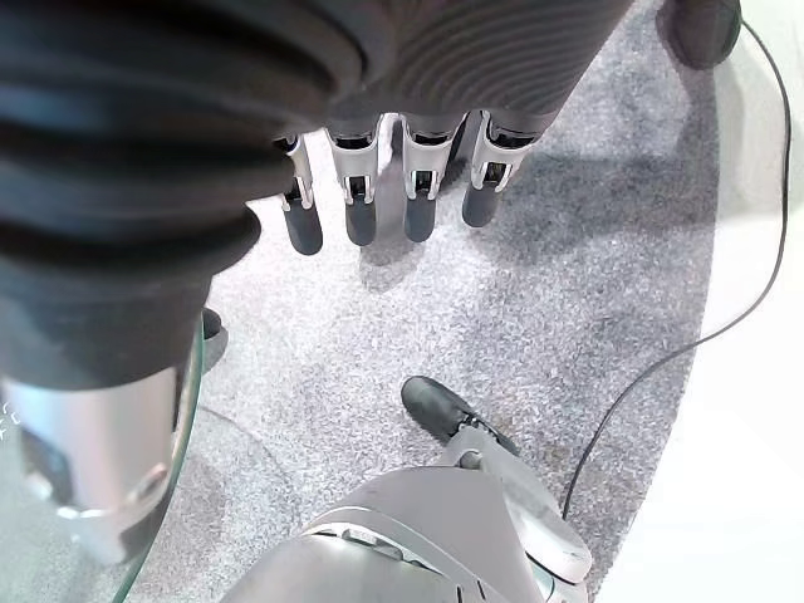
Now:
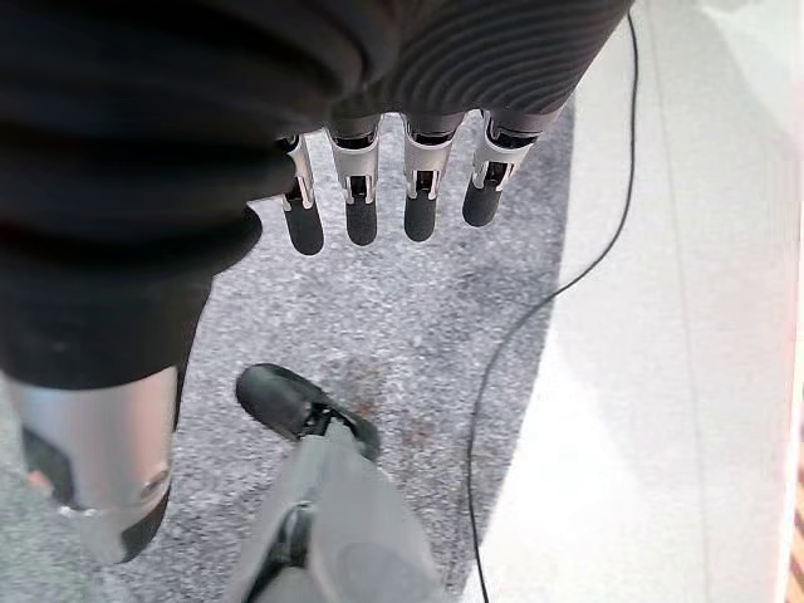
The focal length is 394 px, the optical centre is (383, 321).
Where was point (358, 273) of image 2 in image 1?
[501, 310]
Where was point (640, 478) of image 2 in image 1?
[788, 535]
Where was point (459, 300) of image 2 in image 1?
[595, 341]
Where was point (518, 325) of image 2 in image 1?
[655, 369]
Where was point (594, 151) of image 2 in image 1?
[742, 207]
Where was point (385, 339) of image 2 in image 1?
[523, 368]
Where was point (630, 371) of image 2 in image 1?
[781, 425]
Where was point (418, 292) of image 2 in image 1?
[556, 330]
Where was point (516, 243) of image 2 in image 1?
[656, 292]
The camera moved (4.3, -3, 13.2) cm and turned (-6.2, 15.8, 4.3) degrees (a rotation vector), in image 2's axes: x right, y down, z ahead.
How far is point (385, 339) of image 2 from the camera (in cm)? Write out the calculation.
Match in image 1: (523, 368)
Lens distortion: small
Corrected for the turn = (523, 368) rotated by (6.2, -15.8, -4.3) degrees = (410, 317)
Disparity in x = 410 − 385 = 25 px
Pixels from centre = 410 − 383 = 27 px
Depth = (focal length × move right − pixels from centre × move ahead) ÷ disparity = (394 × 4.3 − 27 × 13.2) ÷ 25 = (1694.2 − 356.4) ÷ 25 = 1337.8 ÷ 25 = 53.5 cm
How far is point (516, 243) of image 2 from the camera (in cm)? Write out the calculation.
Match in image 1: (656, 292)
Lens distortion: small
Corrected for the turn = (656, 292) rotated by (6.2, -15.8, -4.3) degrees = (517, 241)
Disparity in y = 241 − 243 = -2 px, too small to triangulate
Estimated depth ≈ 60.1 cm
